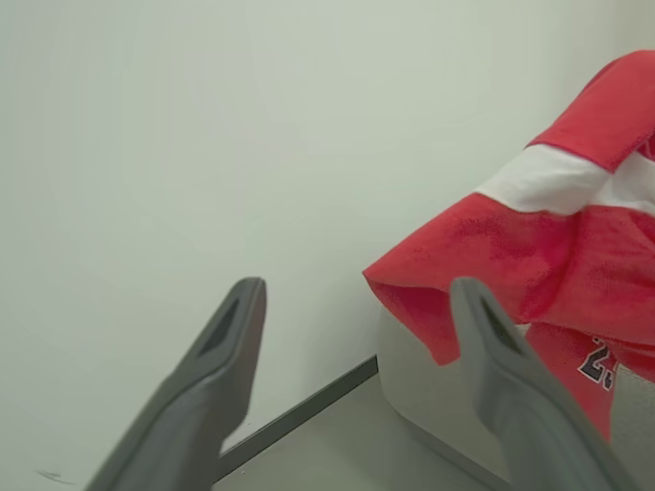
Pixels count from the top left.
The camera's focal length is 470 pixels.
Work out whether the spot at pixel (228, 186) or the spot at pixel (0, 337) is the more distant one.
A: the spot at pixel (0, 337)
B: the spot at pixel (228, 186)
Answer: B: the spot at pixel (228, 186)
What is the depth value of the spot at pixel (115, 270)?
A: 110.3 centimeters
B: 68.8 centimeters
Answer: B: 68.8 centimeters
Tell me how far into the scene the spot at pixel (534, 100) sits, measured from the camera.
A: 190.7 centimeters
B: 45.5 centimeters
C: 73.3 centimeters
D: 118.2 centimeters
Answer: D: 118.2 centimeters
